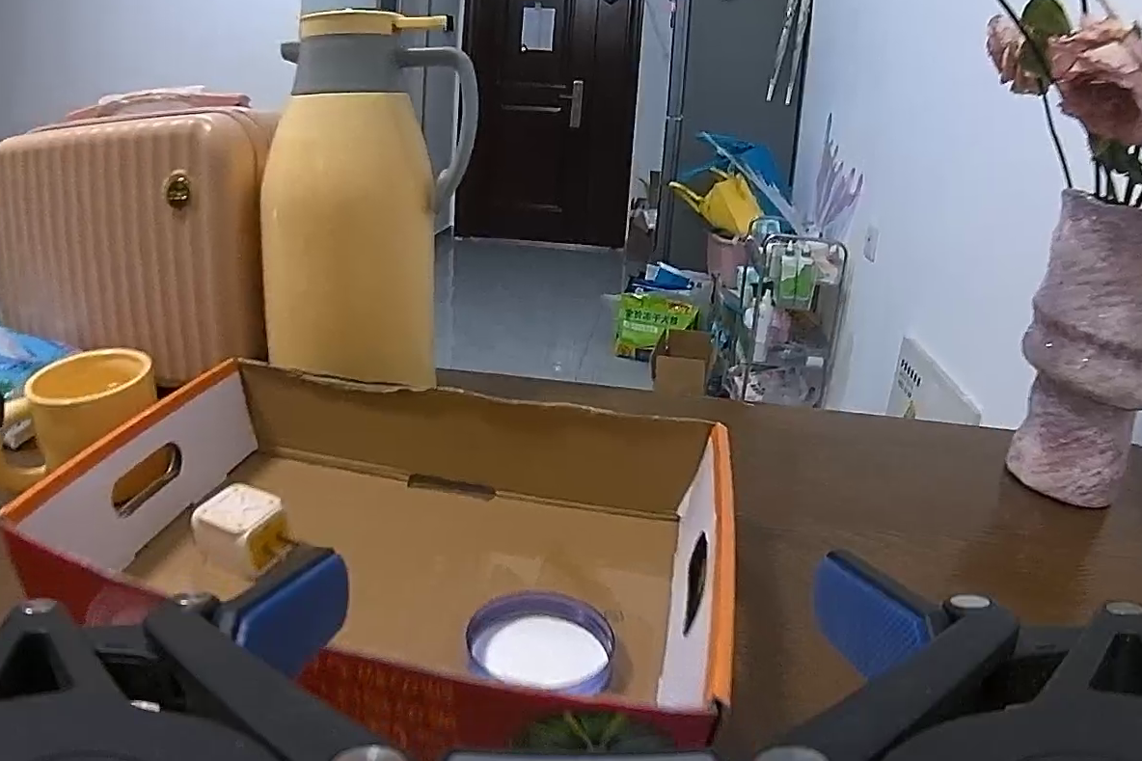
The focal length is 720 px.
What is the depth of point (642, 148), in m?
4.50
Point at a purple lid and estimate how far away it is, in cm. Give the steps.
Position in the image: (546, 641)
Endpoints: (467, 627), (614, 652)
Apparent size = sqrt((614 - 467)**2 + (652 - 627)**2) = 149 px
Real size ~ 7.0 cm
Distance = focal length * real size / apparent size = 720 * 7.0 / 149 = 33.8 cm
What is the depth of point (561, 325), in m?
3.38
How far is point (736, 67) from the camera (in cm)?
272.4
